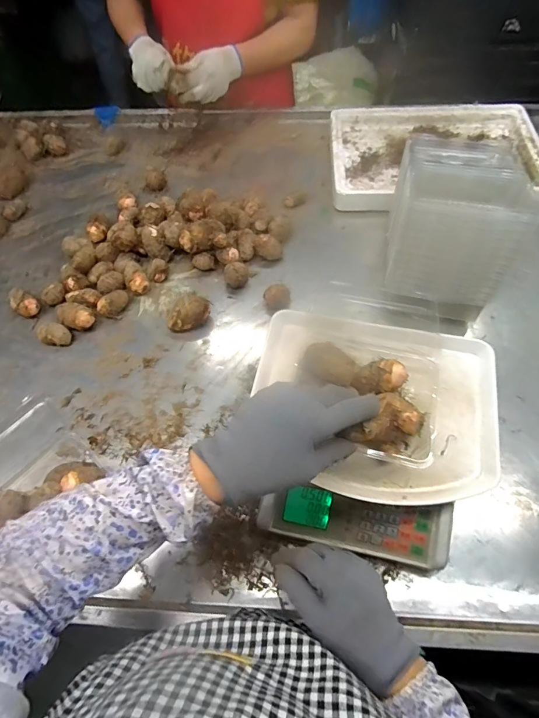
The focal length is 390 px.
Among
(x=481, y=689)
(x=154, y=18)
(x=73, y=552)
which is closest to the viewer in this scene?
(x=73, y=552)

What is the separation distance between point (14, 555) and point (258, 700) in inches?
8.06

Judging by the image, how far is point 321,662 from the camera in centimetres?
29.0

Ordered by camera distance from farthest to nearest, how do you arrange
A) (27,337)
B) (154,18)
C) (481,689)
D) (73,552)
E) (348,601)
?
(154,18) → (27,337) → (481,689) → (348,601) → (73,552)

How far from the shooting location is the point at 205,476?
31.2 centimetres

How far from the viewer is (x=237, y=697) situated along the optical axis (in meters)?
0.24

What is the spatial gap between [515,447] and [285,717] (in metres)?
0.51

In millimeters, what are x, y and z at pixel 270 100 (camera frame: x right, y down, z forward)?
(2, -674, 1024)

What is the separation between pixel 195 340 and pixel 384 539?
1.410ft

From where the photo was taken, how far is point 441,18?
0.92m

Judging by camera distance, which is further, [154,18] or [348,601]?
[154,18]

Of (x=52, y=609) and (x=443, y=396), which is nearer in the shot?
(x=52, y=609)

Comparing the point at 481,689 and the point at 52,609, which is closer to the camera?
the point at 52,609

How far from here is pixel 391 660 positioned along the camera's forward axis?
0.33 meters

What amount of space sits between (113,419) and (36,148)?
0.79m

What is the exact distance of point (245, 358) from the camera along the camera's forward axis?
67.3 cm

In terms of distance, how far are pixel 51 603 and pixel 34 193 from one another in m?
0.96

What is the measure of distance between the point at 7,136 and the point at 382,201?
3.385ft

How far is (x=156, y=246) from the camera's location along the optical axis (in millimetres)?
754

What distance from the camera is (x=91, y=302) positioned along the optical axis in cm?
72.9

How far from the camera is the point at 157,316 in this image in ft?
2.39

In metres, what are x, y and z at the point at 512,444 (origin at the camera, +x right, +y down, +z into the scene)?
(0.366, 0.129, 0.593)

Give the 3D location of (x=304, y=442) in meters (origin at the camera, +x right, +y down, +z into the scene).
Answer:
(0.029, 0.069, 0.328)
